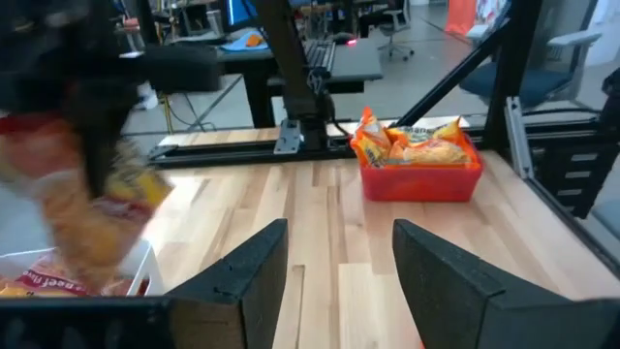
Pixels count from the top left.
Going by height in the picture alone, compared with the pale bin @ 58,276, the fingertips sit higher.
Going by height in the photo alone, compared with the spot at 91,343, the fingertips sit higher.
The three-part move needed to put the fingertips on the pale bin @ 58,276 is 27.9 centimeters left, 15.5 centimeters down and 17.4 centimeters forward.
